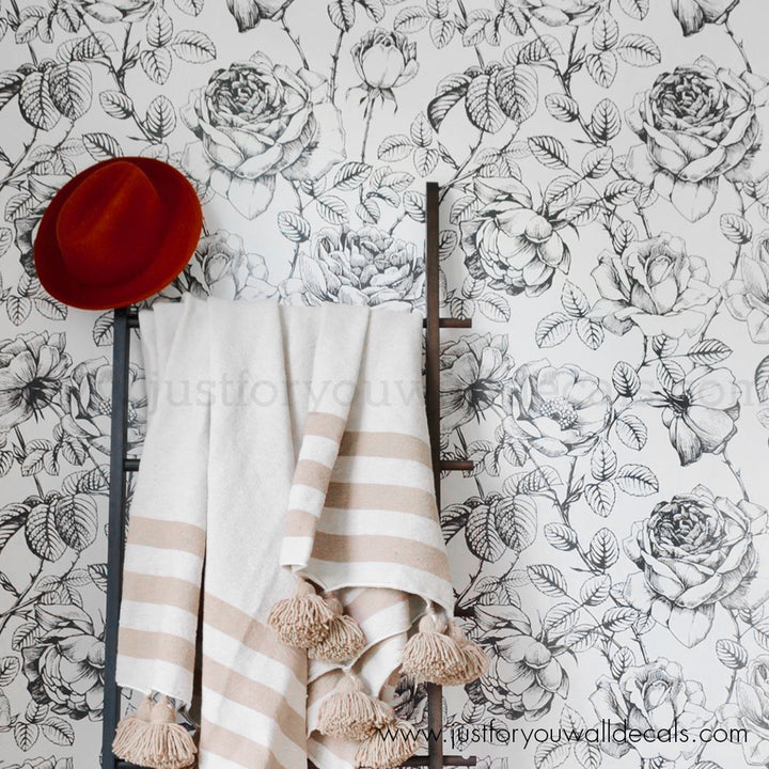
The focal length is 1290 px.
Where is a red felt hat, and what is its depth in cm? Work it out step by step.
Pixel: (118, 234)
Edge pixels: (43, 283), (190, 185)
Size in pixels = sqrt((190 - 43)**2 + (283 - 185)**2) = 177 px
Real size ~ 31.2 cm
Distance from the camera = focal length * real size / size in pixels = 1290 * 31.2 / 177 = 227.4 cm
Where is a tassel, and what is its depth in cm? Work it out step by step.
Pixel: (352, 711)
Edge pixels: (318, 710), (394, 712)
Size in pixels = sqrt((394 - 318)**2 + (712 - 710)**2) = 76 px
Real size ~ 12.5 cm
Distance from the camera = focal length * real size / size in pixels = 1290 * 12.5 / 76 = 212.2 cm
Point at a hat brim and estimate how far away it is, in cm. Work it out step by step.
Pixel: (145, 279)
Edge pixels: (43, 285), (199, 202)
Size in pixels = sqrt((199 - 43)**2 + (285 - 202)**2) = 177 px
Real size ~ 31.5 cm
Distance from the camera = focal length * real size / size in pixels = 1290 * 31.5 / 177 = 229.6 cm
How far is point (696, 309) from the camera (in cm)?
244.1
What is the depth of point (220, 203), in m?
2.420
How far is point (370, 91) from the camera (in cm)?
245.1
